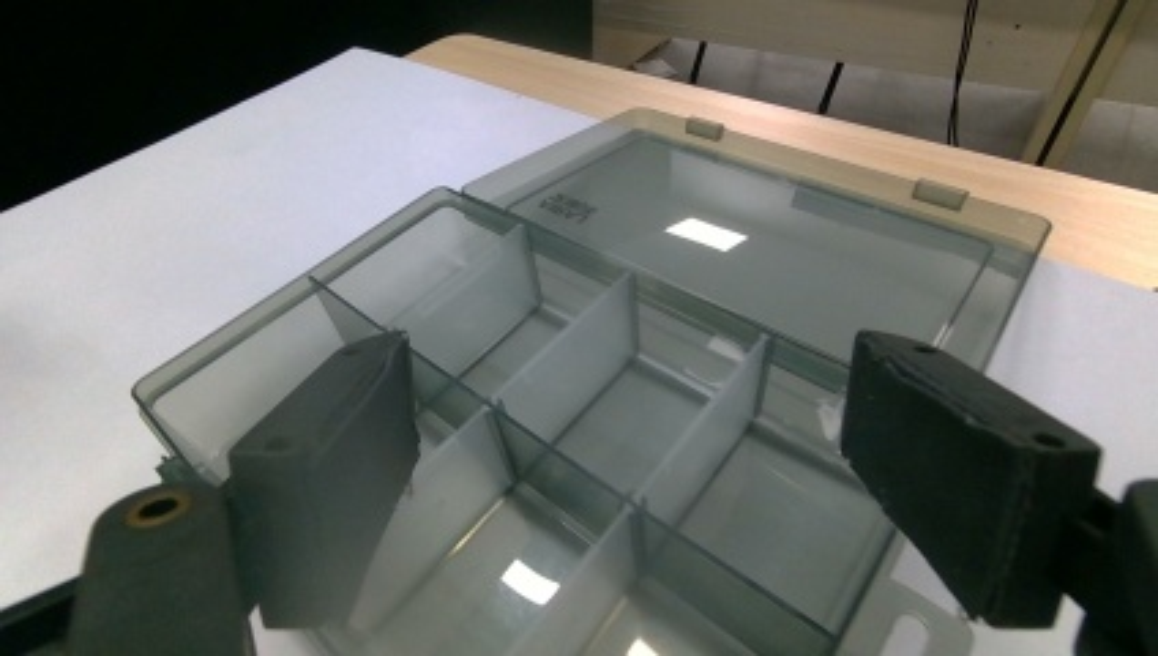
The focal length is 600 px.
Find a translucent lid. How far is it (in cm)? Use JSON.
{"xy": [834, 250], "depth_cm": 24.4}
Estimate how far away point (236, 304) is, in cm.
27.0
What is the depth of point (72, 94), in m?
0.59
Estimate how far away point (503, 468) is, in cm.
18.0
